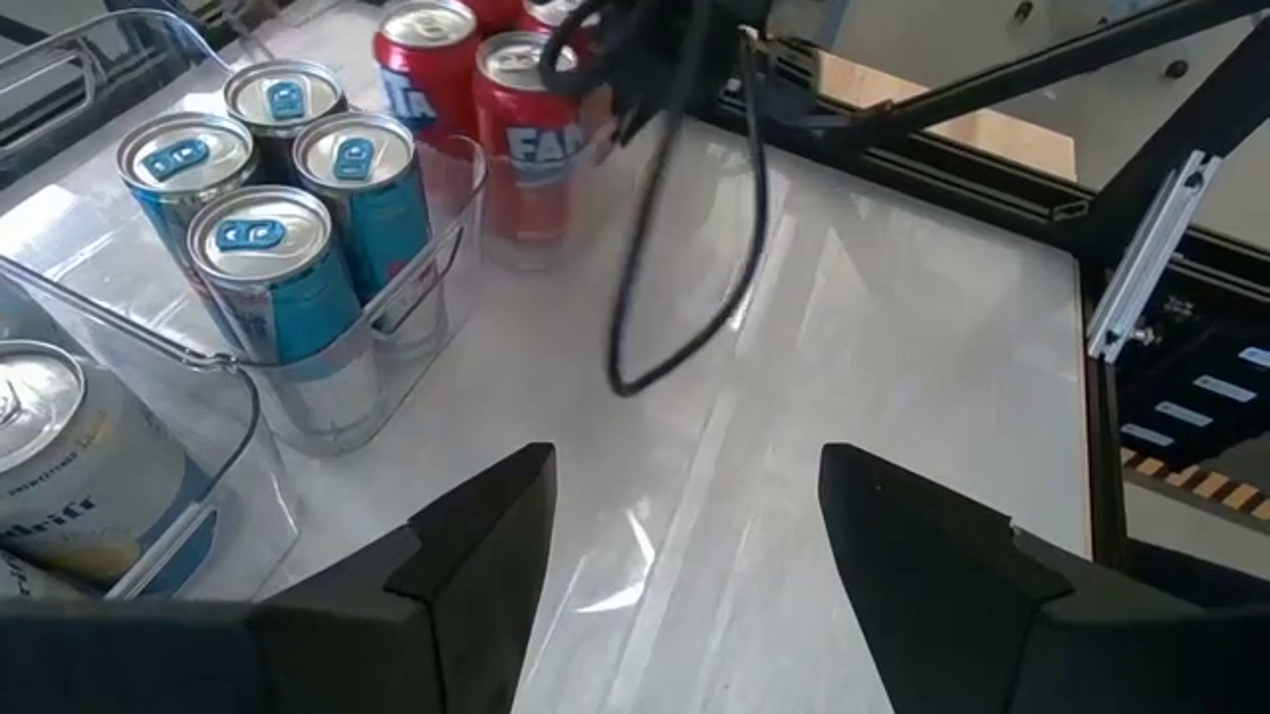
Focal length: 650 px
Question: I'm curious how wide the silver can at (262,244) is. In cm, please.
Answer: 4.7 centimeters

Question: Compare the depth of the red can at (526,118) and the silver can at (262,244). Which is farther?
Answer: the red can

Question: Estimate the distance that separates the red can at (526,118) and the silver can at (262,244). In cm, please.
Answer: 16.2 centimeters

